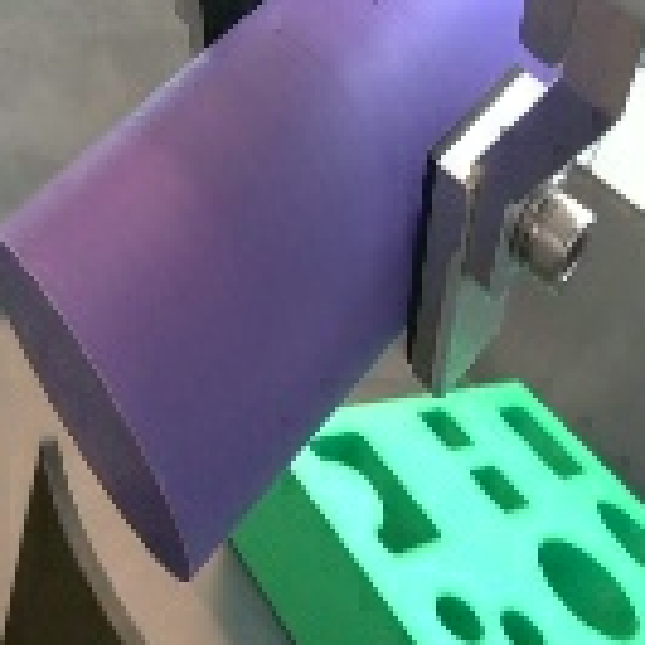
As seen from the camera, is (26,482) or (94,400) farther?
(26,482)

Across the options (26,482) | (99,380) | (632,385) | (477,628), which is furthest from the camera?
(632,385)

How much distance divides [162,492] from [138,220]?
0.028m

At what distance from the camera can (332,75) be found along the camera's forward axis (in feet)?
0.388

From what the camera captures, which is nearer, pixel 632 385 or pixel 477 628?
pixel 477 628

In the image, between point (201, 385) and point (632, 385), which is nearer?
point (201, 385)

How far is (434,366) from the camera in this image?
127mm

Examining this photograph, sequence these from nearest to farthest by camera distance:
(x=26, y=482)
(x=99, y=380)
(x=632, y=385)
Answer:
1. (x=99, y=380)
2. (x=26, y=482)
3. (x=632, y=385)

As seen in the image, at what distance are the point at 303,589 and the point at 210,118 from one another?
235 millimetres

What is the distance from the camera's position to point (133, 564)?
32.1cm

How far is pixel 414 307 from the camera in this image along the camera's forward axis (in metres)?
0.126

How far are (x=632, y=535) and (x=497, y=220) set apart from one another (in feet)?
1.222

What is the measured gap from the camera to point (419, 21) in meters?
0.125

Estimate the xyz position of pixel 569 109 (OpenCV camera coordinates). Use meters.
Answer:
(0.034, -0.022, 0.106)

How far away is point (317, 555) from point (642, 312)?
33.6 cm

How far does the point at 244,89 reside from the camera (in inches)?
4.59

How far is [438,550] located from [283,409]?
233 mm

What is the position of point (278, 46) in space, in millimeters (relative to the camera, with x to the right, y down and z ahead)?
(-7, -33, 121)

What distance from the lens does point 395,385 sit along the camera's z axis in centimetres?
54.2

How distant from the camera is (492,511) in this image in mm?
369

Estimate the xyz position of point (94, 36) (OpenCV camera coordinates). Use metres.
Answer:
(-0.148, -0.139, 0.494)

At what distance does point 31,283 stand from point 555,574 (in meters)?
0.341

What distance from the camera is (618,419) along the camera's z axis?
0.547 m
